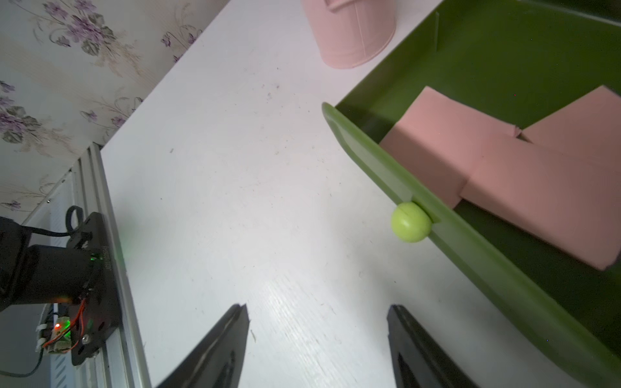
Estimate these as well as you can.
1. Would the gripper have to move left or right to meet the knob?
Right.
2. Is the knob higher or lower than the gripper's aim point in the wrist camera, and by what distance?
Up 16 millimetres.
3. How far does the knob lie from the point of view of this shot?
128 millimetres.
